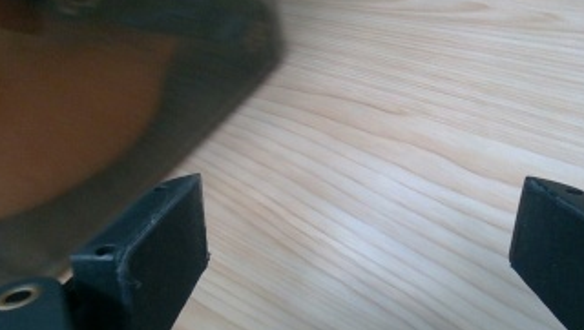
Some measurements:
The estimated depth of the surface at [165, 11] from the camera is 166 millimeters.
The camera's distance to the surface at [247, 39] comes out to 203 millimeters.
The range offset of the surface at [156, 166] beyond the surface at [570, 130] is 38 millimeters.
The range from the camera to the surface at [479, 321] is 117 millimeters.
